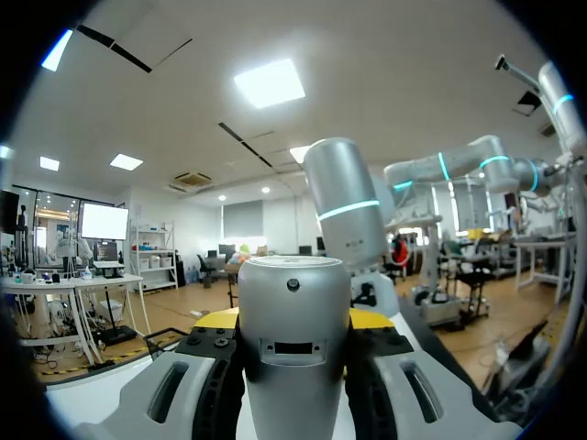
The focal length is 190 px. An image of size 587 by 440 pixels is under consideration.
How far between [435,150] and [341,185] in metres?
4.09

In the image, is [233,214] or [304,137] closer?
[304,137]

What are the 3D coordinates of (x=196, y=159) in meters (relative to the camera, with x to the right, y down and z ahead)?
(-1.858, -1.230, 3.077)

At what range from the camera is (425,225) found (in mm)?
1736

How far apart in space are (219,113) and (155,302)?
3.35 m

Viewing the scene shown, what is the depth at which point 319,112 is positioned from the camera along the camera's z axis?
2184mm

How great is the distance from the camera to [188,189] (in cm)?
451.5

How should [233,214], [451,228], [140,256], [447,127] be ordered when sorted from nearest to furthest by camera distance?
[447,127]
[140,256]
[451,228]
[233,214]

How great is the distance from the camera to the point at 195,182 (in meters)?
4.15

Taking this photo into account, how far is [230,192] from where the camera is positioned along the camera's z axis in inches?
192.74

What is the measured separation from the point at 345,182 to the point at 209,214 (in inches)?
248.87

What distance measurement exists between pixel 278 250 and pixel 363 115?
4107 millimetres

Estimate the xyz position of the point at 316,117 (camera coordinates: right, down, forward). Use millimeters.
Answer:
(253, -1462, 2307)

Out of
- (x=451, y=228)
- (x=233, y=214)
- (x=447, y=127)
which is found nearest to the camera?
(x=447, y=127)

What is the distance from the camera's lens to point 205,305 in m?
2.96

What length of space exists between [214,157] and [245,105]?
1480 millimetres

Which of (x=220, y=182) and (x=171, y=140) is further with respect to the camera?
(x=220, y=182)

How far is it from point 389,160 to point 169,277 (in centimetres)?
599.2

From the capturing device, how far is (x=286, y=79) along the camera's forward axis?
1498mm

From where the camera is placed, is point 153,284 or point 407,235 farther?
point 407,235

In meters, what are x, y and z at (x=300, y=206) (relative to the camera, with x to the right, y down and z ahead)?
(0.067, -0.559, 5.397)

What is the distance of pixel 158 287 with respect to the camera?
11.371 feet

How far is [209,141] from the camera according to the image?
2564 mm
